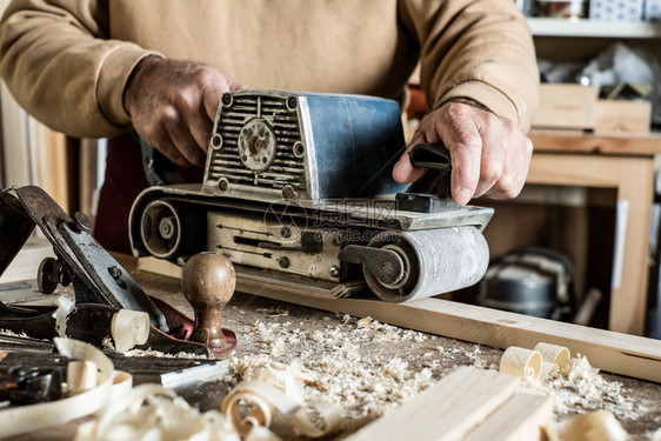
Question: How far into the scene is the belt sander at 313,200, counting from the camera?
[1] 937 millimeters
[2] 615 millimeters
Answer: 1

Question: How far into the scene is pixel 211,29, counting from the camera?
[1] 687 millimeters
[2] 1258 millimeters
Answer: 2

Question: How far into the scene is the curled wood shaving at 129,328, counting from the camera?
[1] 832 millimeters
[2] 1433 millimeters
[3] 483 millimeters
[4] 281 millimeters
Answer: 1

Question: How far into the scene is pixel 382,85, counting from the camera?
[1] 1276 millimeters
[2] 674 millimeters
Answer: 1

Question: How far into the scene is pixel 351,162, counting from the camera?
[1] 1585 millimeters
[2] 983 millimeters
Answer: 2

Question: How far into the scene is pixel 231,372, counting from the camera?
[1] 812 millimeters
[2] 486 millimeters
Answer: 1

